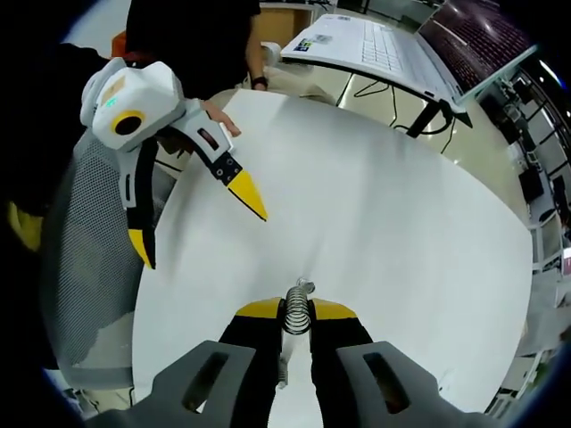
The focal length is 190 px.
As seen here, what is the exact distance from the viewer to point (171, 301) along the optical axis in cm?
20.8

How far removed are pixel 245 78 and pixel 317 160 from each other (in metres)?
0.505

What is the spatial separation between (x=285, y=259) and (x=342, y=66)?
0.850 ft

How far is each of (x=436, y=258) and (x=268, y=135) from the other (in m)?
0.348

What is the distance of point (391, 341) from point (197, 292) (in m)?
0.281

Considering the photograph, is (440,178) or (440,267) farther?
(440,178)

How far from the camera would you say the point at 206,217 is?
9.66 inches

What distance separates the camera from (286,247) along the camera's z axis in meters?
0.238

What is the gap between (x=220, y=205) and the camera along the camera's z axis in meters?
0.251

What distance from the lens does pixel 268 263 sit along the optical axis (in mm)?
232

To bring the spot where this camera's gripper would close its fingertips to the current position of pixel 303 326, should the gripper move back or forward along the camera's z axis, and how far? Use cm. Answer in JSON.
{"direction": "back", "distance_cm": 3.4}

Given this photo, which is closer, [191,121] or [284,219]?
[191,121]

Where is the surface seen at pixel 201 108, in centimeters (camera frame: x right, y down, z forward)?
(-8.2, -9.9, 13.5)

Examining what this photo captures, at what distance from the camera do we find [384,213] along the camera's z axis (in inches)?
10.14

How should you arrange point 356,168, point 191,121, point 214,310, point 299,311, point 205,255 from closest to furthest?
1. point 299,311
2. point 191,121
3. point 214,310
4. point 205,255
5. point 356,168

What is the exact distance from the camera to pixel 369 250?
241 millimetres

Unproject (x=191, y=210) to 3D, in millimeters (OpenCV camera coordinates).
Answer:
(-147, -10, 247)

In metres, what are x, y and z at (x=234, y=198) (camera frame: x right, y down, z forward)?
(-0.081, -0.027, 0.255)

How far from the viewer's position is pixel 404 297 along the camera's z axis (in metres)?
0.223

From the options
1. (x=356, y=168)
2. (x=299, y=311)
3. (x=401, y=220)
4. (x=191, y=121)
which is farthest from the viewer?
(x=356, y=168)

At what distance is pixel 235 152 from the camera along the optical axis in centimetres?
27.7

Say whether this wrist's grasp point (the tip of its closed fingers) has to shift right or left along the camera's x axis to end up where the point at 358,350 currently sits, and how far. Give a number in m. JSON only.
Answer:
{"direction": "right", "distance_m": 0.020}

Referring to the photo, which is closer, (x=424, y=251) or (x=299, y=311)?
(x=299, y=311)

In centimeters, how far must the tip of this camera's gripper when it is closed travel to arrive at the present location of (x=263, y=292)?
10.8

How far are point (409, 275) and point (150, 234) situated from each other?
0.339 meters

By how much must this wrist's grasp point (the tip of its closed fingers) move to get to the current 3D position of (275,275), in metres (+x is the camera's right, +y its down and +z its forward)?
(-0.026, 0.009, 0.102)

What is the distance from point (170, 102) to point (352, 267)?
266mm
